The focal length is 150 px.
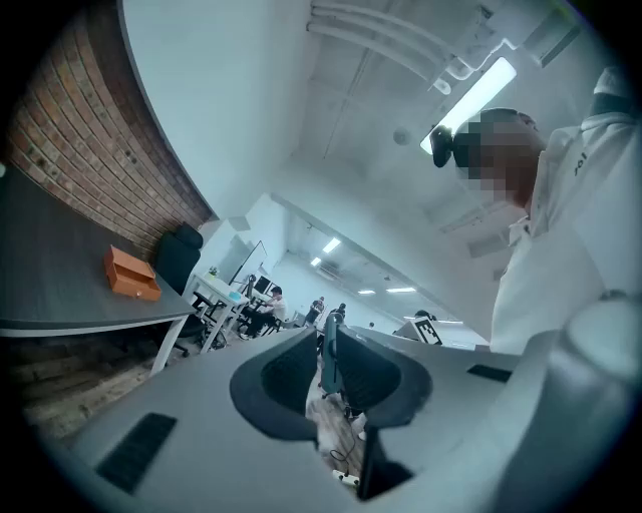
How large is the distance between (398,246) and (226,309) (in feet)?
7.885

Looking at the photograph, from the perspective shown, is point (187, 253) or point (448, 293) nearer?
point (187, 253)

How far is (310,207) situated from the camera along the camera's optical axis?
75.95 inches

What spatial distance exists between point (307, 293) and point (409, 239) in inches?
143.95

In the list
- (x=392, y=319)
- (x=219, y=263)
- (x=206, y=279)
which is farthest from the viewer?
(x=392, y=319)

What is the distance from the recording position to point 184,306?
655 mm

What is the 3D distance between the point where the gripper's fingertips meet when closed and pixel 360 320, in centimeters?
538.4

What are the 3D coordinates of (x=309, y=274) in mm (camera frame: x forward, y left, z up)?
(5160, 434, -687)

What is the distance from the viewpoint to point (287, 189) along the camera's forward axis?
1.917 meters

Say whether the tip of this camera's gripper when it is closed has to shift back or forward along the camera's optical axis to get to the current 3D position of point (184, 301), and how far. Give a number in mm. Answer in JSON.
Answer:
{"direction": "forward", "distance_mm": 593}

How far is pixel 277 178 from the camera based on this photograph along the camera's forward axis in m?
1.928

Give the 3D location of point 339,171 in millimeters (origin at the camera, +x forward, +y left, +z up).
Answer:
(2220, -276, 1306)

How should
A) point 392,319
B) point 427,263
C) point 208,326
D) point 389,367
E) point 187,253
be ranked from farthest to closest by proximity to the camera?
point 392,319 → point 427,263 → point 208,326 → point 187,253 → point 389,367

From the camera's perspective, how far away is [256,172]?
5.292 ft

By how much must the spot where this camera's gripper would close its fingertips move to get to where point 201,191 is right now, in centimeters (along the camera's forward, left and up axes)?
(91.6, 102.7, 58.0)

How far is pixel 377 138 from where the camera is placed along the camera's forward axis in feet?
5.300

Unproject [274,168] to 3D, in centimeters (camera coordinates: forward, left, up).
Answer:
(192.6, 67.3, 120.8)

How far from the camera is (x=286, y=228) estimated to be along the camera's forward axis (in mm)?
4384

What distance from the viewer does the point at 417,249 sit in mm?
2234

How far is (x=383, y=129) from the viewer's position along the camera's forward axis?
146.4cm

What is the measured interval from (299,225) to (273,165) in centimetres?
244.0

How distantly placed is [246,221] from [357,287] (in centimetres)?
448.6

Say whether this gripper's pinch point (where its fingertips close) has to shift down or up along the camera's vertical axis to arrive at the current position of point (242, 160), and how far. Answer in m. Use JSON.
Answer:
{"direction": "up", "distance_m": 0.983}

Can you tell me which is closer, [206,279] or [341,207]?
[206,279]

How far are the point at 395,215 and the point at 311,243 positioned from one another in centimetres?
308.4

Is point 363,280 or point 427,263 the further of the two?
point 363,280

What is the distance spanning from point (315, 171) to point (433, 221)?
2.311 metres
